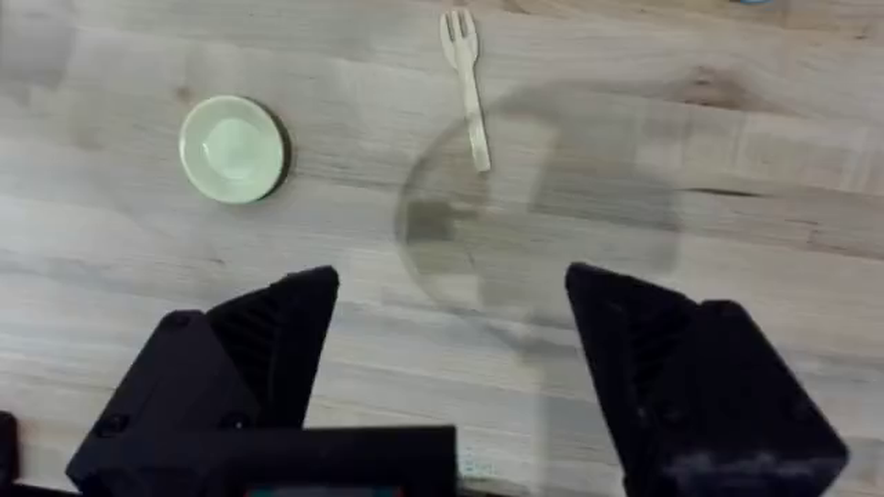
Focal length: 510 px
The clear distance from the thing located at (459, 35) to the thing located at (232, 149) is 13 cm.
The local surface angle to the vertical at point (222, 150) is 89°.
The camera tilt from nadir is 14°.
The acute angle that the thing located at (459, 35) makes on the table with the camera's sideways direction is 79°.
